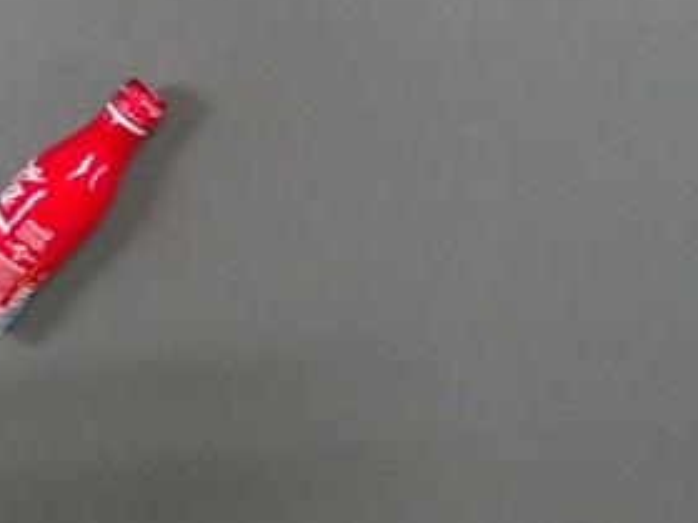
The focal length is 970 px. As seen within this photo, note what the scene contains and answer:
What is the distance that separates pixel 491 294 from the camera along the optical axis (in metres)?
0.584

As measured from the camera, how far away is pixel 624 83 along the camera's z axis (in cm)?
56.1

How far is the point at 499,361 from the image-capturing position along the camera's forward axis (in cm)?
59.1

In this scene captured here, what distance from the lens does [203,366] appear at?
59.6 cm

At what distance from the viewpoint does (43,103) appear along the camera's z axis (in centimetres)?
56.9

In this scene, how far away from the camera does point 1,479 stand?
0.609 m

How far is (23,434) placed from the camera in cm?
60.4

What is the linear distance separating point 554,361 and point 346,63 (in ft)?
0.717

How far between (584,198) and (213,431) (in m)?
0.267

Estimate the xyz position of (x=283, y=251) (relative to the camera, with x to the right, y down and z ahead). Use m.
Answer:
(-0.039, -0.007, 0.582)

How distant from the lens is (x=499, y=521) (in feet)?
2.001

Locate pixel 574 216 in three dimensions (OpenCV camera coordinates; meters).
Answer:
(0.133, -0.027, 0.576)

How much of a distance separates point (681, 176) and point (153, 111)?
31.0 cm

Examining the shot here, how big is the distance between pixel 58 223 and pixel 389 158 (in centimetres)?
19.4

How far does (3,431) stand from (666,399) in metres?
0.411

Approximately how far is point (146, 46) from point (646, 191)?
30.8 cm

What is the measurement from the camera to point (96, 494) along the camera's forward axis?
0.611 meters

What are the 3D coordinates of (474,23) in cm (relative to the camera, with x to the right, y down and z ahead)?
(7.2, -13.8, 55.6)
